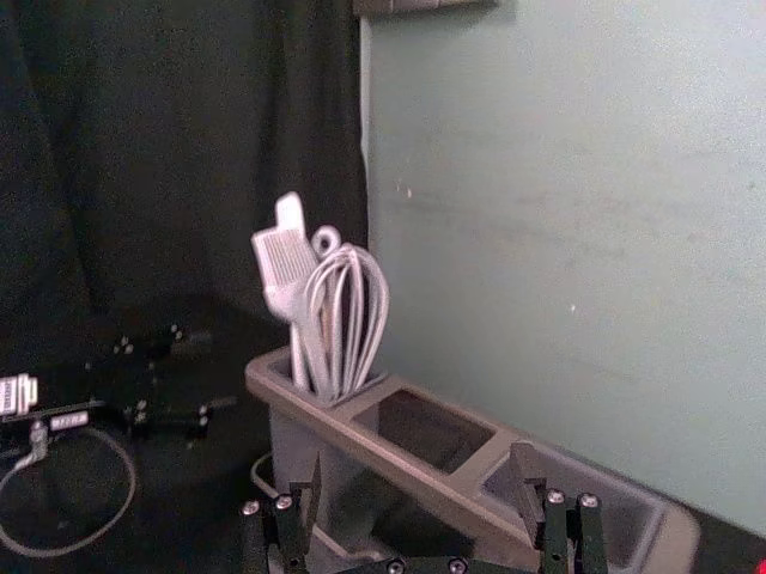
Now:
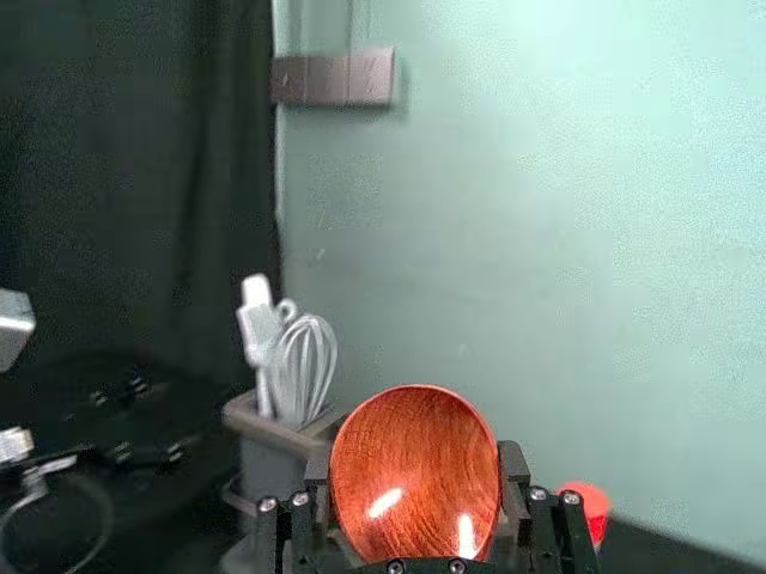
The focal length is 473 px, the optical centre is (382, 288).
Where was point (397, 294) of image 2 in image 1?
[496, 239]
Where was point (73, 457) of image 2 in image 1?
[83, 414]
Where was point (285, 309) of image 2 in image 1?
[324, 240]
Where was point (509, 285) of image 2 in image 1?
[641, 228]
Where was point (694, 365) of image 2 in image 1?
out of view
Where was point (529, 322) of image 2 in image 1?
[666, 276]
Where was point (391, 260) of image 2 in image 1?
[490, 198]
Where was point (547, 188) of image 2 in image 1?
[708, 94]
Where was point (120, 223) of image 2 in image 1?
[194, 158]
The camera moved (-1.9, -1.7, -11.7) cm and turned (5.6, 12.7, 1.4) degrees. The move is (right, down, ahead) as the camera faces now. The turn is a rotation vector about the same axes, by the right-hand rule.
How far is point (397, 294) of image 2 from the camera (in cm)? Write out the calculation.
Match in image 1: (496, 239)
Lens distortion: small
Corrected for the turn = (496, 239) rotated by (-5.6, -12.7, -1.4) degrees = (388, 285)
Shift in x = 388 - 397 = -9 px, too small to triangulate
Depth by eye ≈ 92.8 cm
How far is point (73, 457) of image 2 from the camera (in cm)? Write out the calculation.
Match in image 1: (83, 414)
Lens distortion: small
Corrected for the turn = (83, 414) rotated by (-5.6, -12.7, -1.4) degrees = (-102, 507)
Shift in x = -102 - 73 = -175 px
Pixels from centre = -102 - 382 = -484 px
Depth = (focal length × move right - pixels from centre × move ahead) / shift = (473 × (-1.9) - (-484) × (-11.7)) / (-175) = (-898.7 - 5662.8) / (-175) = -6561.5 / (-175) = 37.5 cm
